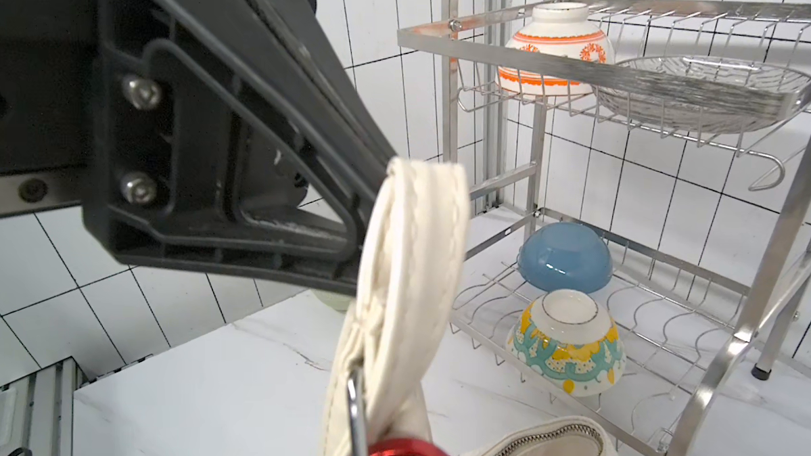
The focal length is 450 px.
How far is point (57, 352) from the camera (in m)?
0.593
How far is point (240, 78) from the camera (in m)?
0.093
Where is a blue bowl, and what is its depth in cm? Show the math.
Pixel: (562, 254)
Endpoints: (519, 255), (611, 258)
Size in the image = √((611 − 519)² + (258 − 255)²) = 92 px
True size ≈ 10.6 cm
Distance from the camera = focal length × true size / size in the image = 450 × 10.6 / 92 = 51.8 cm
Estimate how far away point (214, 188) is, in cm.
11.2
